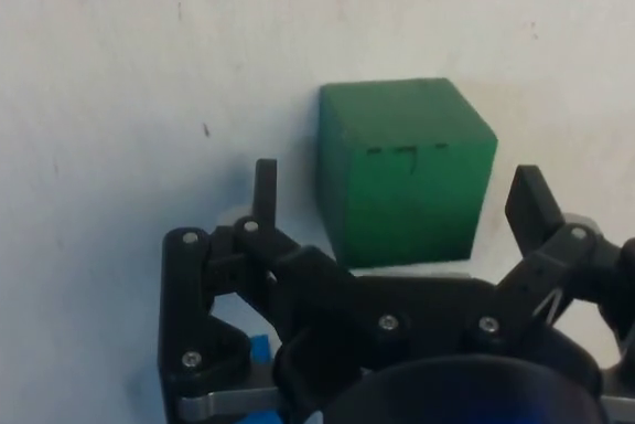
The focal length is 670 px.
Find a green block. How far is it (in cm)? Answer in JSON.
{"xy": [407, 150], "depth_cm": 20.3}
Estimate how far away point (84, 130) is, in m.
0.24
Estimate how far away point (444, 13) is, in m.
0.24
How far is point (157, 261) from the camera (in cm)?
28.0
